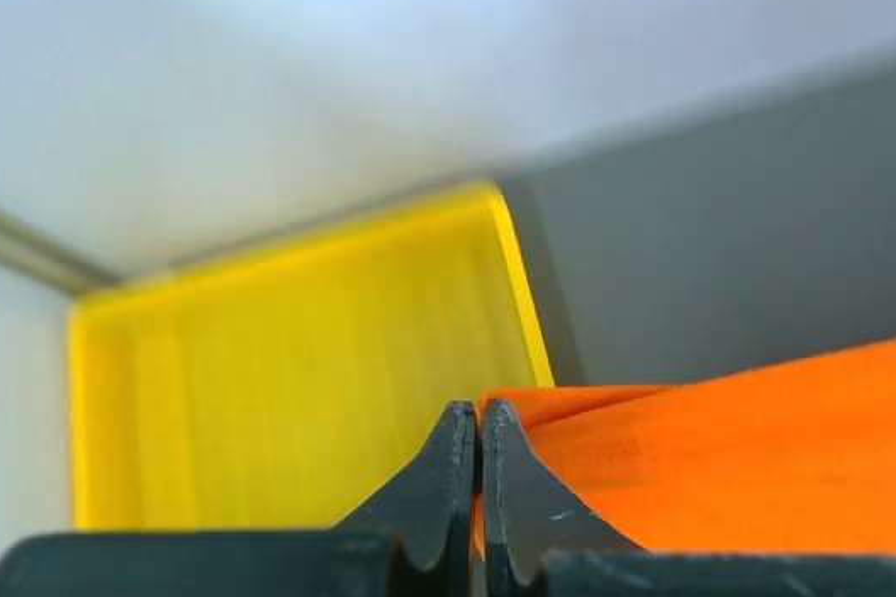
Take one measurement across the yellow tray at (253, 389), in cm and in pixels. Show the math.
Physical size ≈ 37.6 cm
Edges: (74, 449), (535, 315)
Size in the image = √((535 − 74)² + (449 − 315)²) = 480 px
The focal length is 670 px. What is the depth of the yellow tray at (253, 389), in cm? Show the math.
Distance from the camera = focal length × physical size ÷ size in the image = 670 × 37.6 ÷ 480 = 52.5 cm
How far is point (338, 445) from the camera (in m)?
0.536
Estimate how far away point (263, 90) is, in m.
0.432
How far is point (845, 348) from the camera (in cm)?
49.7
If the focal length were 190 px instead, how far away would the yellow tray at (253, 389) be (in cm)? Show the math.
Distance from the camera = focal length × physical size ÷ size in the image = 190 × 37.6 ÷ 480 = 14.9 cm
